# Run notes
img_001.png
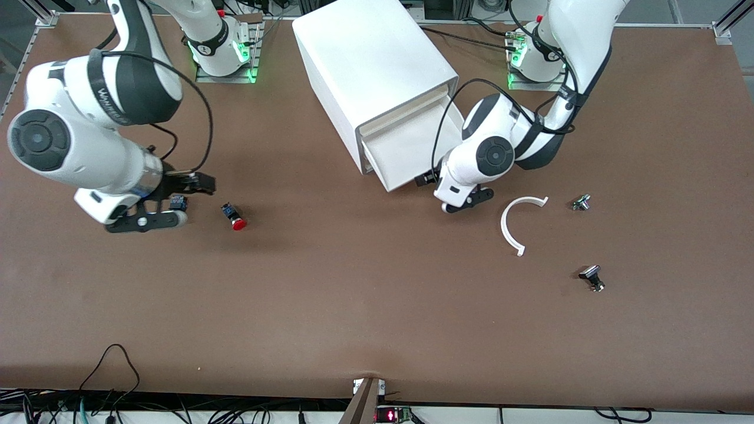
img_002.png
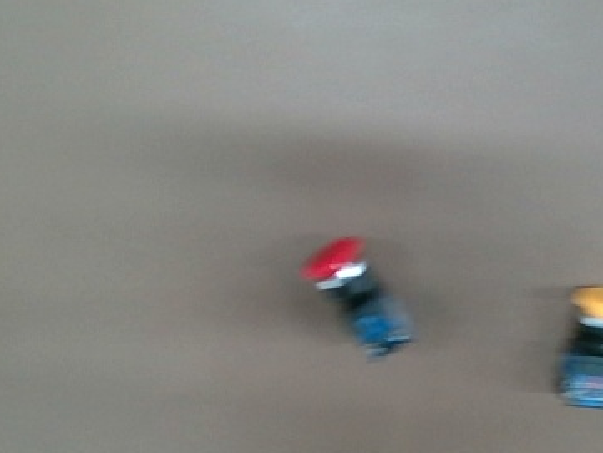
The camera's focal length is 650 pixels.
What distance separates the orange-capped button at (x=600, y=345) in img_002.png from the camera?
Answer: 0.410 m
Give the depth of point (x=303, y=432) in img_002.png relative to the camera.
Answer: 0.471 m
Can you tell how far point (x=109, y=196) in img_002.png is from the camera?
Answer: 0.443 m
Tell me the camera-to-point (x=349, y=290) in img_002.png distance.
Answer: 0.408 m
